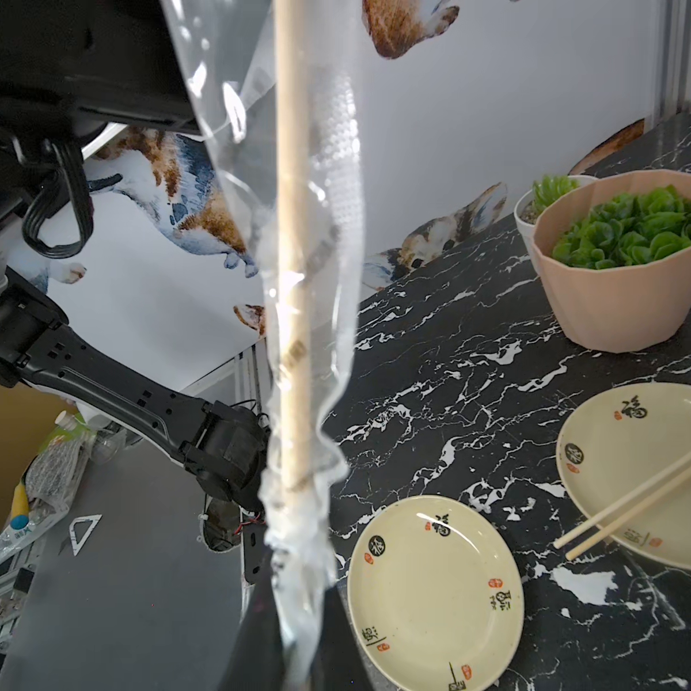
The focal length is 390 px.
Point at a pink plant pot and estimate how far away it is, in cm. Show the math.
Pixel: (622, 308)
Opposite edges: (618, 175), (656, 343)
Apparent size = √((656 - 618)² + (343 - 175)²) = 172 px
Physical size ≈ 15.8 cm
Distance from the camera = focal length × physical size / apparent size = 390 × 15.8 / 172 = 35.8 cm
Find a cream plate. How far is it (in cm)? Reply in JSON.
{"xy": [433, 577], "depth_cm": 35.2}
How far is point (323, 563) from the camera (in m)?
0.076
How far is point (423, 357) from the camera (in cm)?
52.5
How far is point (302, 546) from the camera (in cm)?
7.3
